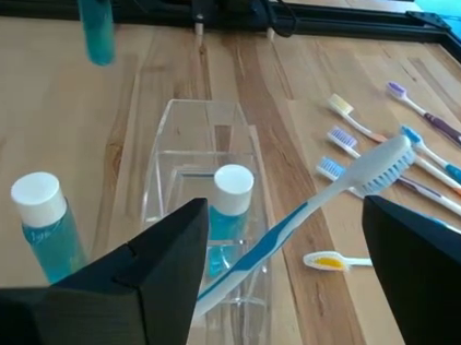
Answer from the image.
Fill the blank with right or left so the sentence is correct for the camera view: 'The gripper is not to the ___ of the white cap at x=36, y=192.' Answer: left
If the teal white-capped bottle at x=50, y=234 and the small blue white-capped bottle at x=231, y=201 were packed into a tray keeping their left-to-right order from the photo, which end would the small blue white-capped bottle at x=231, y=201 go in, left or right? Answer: right
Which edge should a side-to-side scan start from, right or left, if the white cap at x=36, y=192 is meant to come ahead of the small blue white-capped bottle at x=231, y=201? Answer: left
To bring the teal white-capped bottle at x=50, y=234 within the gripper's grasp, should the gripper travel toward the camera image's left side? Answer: yes
